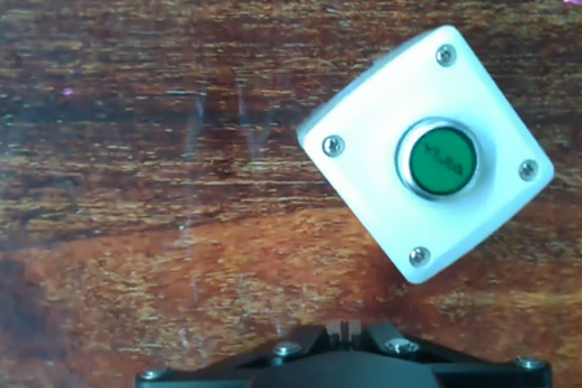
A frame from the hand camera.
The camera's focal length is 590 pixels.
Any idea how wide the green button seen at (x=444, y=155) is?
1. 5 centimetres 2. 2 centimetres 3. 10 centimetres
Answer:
2
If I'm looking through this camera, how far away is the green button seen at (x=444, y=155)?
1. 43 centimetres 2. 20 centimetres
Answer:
2
